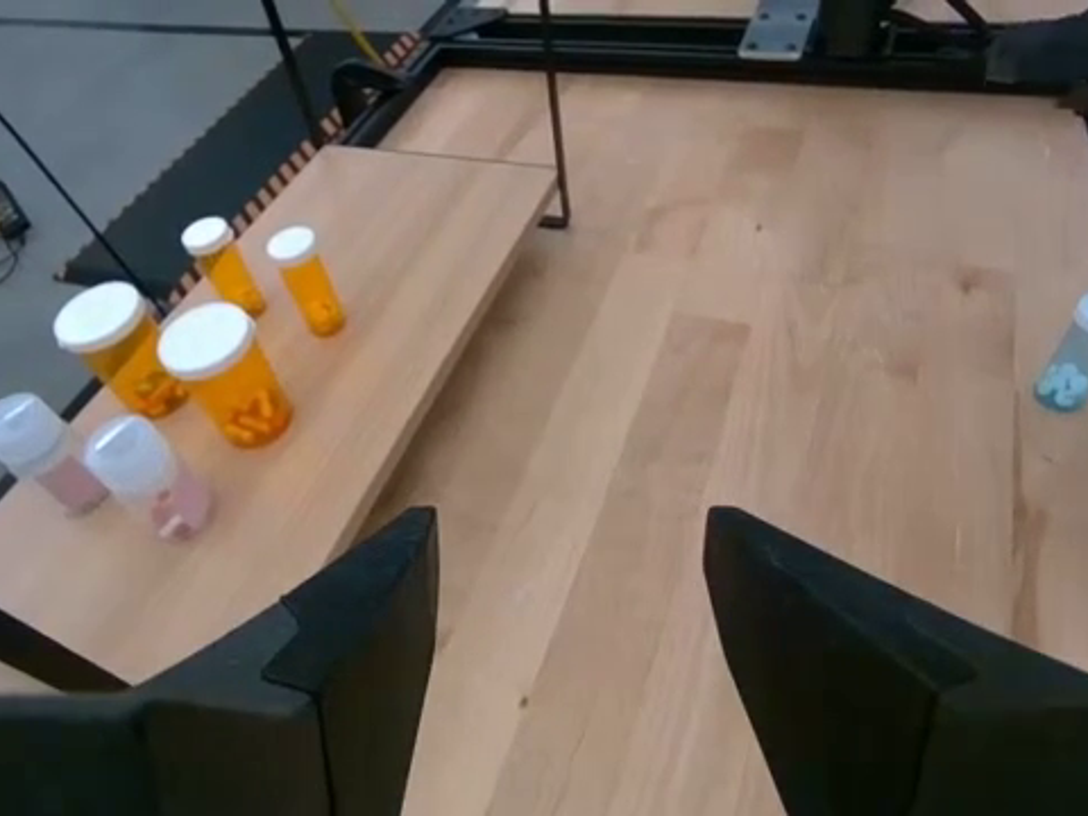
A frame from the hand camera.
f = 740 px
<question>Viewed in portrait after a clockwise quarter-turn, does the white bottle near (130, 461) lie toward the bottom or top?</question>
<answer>top</answer>
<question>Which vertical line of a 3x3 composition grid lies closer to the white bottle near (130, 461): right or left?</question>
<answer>left</answer>
